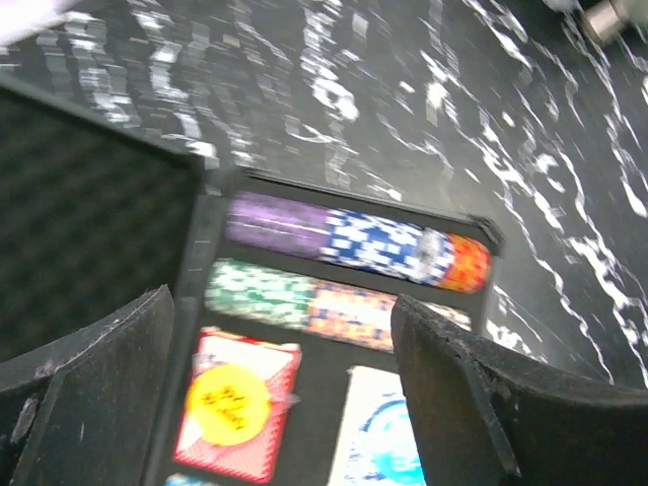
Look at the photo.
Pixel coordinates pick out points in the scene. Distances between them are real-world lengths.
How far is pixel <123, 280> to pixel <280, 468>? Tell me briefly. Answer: The distance from pixel <123, 280> to pixel <280, 468> is 16.8cm.
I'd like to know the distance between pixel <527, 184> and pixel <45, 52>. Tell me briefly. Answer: The distance separating pixel <527, 184> and pixel <45, 52> is roughly 44.9cm.
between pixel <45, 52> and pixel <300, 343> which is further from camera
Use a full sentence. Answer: Seen from the camera, of pixel <45, 52> and pixel <300, 343> the further one is pixel <45, 52>.
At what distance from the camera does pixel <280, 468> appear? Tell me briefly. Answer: Measured from the camera, pixel <280, 468> is 29.2cm away.
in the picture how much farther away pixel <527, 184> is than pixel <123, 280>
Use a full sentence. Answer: Relative to the camera, pixel <527, 184> is deeper than pixel <123, 280> by 8.5cm.
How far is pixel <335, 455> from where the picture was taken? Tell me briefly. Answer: The distance between the lens and pixel <335, 455> is 29.4cm.
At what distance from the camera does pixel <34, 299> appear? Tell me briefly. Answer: Along the camera's viewing axis, pixel <34, 299> is 26.2cm out.
